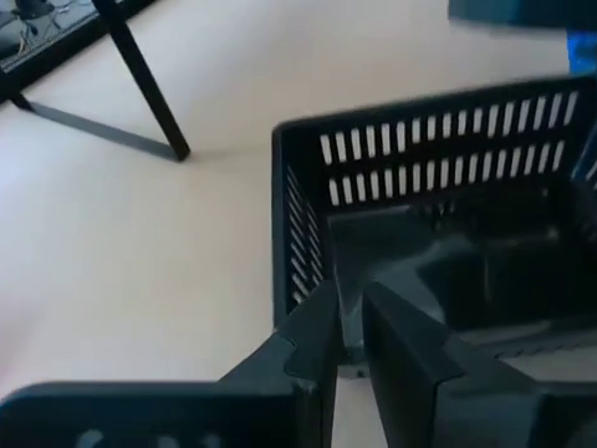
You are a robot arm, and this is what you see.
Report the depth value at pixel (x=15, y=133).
13.3 inches, roughly.
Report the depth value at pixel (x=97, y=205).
10.6 inches, roughly.
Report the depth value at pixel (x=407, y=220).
8.8 inches, roughly.
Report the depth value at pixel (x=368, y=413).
6.5 inches, roughly.
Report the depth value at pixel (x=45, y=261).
9.6 inches, roughly.
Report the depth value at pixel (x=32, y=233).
10.3 inches, roughly.
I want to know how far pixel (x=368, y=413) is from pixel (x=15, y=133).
Around 13.8 inches, point to point.
